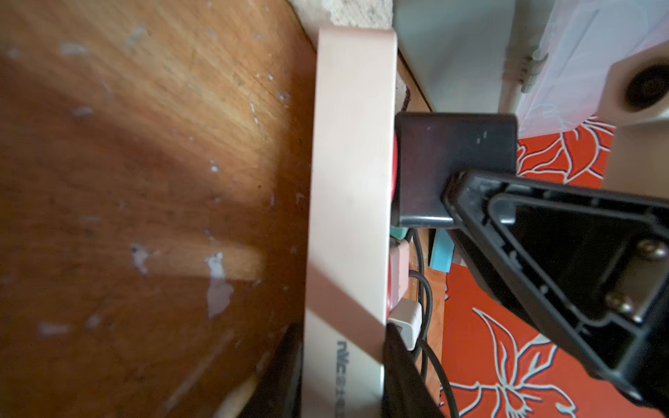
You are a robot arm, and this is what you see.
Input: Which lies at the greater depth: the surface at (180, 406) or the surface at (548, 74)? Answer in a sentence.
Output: It's the surface at (548, 74).
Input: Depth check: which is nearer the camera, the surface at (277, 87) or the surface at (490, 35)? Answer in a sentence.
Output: The nearer one is the surface at (277, 87).
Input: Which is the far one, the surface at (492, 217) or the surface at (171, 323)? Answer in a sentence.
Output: The surface at (492, 217) is the more distant one.
